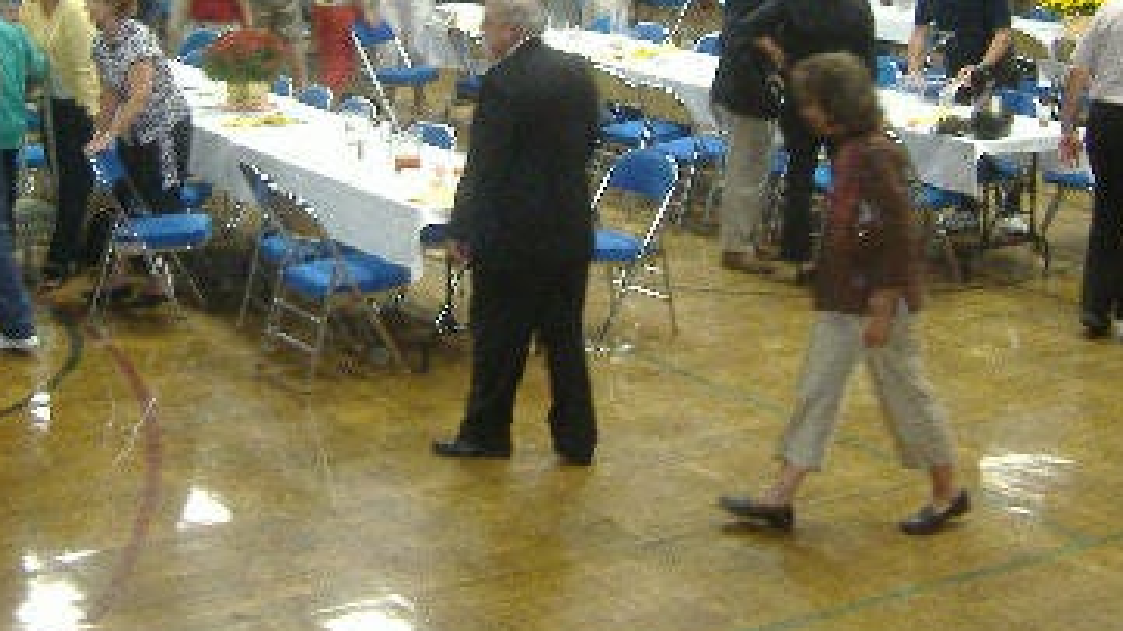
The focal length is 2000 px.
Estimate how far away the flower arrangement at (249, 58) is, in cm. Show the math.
Edge pixels: (205, 56), (284, 57)
Physical size ≈ 33.9 cm
Size in pixels = sqrt((284 - 205)^2 + (57 - 56)^2) = 79 px
Depth = focal length * physical size / size in pixels = 2000 * 33.9 / 79 = 858.2 cm
